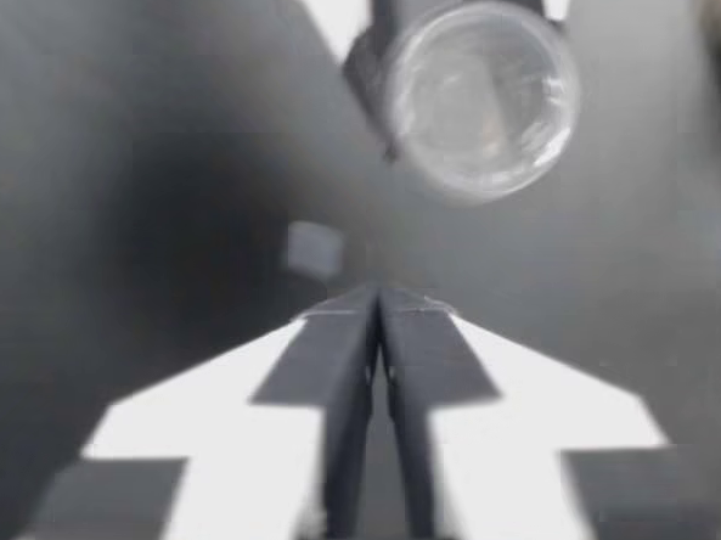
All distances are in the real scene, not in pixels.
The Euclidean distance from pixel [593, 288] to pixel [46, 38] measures 231 mm.
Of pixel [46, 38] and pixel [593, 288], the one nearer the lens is pixel [46, 38].
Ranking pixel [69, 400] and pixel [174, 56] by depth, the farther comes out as pixel [174, 56].
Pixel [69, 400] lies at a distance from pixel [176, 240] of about 62 mm.
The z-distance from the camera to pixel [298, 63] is 306 mm.
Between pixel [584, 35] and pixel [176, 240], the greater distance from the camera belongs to pixel [584, 35].
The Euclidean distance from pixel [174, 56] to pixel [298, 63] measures 49 mm.
